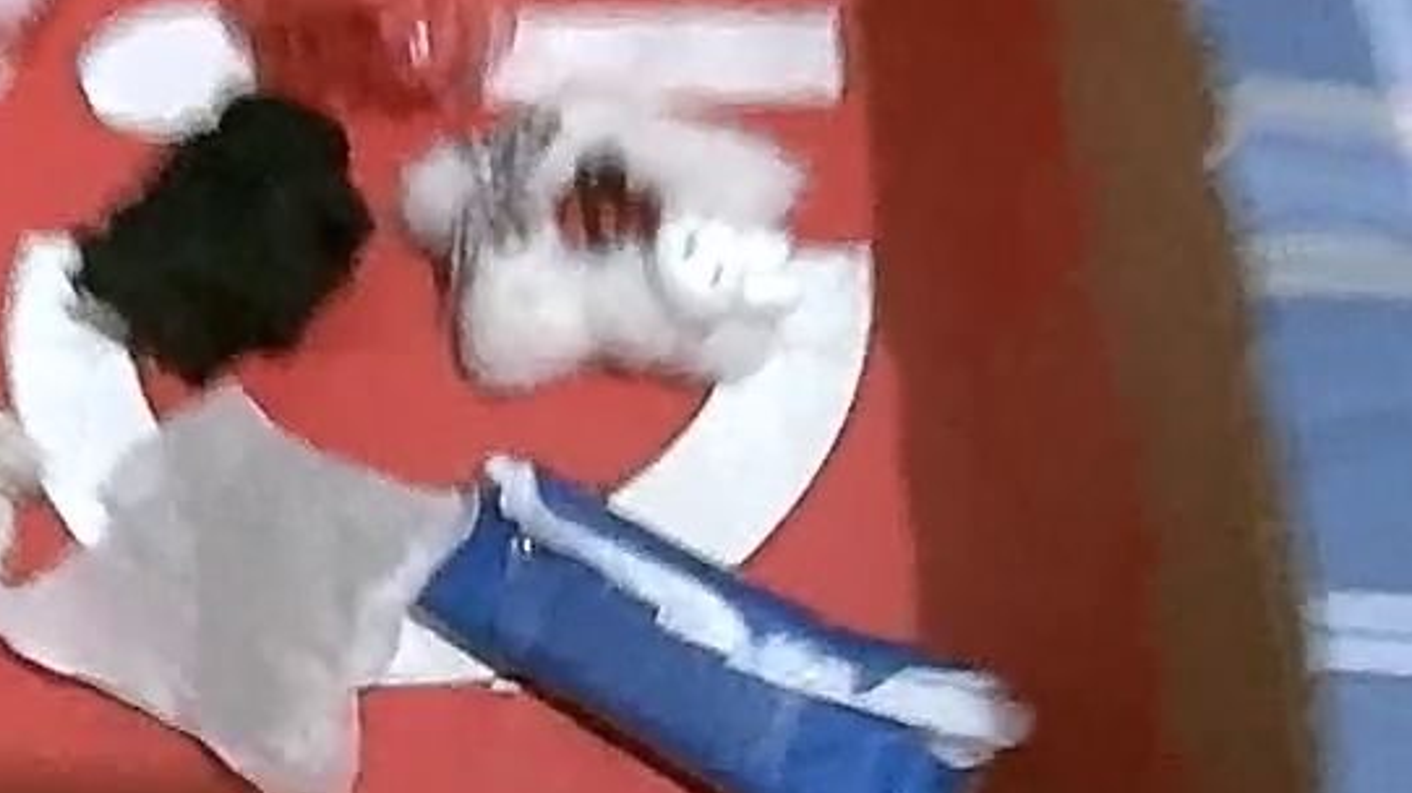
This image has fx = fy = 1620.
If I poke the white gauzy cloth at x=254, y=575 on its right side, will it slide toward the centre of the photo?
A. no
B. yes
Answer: A
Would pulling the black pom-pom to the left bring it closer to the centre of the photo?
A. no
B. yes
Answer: A
